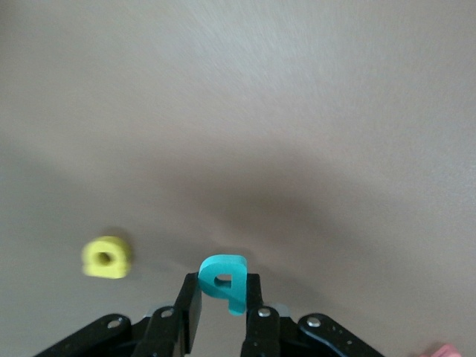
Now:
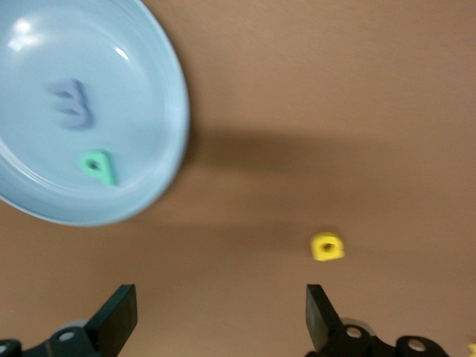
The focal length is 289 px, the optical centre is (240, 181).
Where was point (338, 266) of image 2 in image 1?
[122, 293]
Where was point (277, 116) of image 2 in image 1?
[72, 41]
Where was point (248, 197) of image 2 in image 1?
[12, 148]
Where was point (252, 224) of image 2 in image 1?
[12, 191]
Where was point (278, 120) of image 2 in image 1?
[73, 49]
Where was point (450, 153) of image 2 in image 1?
[298, 180]
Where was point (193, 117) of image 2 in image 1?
out of view
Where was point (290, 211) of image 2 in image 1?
[68, 190]
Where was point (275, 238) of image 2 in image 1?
[41, 222]
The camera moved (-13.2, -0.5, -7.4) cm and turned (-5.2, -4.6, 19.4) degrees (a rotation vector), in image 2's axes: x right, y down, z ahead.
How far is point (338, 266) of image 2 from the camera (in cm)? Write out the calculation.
In image 1: (122, 293)
Lens distortion: small
Corrected for the turn = (122, 293) rotated by (5.2, 4.6, -19.4) degrees = (188, 289)
Parallax in x = 188 - 338 = -150 px
Pixels from centre = 188 - 240 = -52 px
Depth = (focal length * move right - pixels from centre * move ahead) / parallax = (289 * (-13.2) - (-52) * (-7.4)) / (-150) = (-3814.8 - 384.8) / (-150) = -4199.6 / (-150) = 28.0 cm
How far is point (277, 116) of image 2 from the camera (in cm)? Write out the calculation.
In image 1: (72, 41)
Lens distortion: small
Corrected for the turn = (72, 41) rotated by (5.2, 4.6, -19.4) degrees = (55, 76)
Parallax in x = 55 - 277 = -222 px
Pixels from centre = 55 - 240 = -185 px
Depth = (focal length * move right - pixels from centre * move ahead) / parallax = (289 * (-13.2) - (-185) * (-7.4)) / (-222) = (-3814.8 - 1369) / (-222) = -5183.8 / (-222) = 23.4 cm
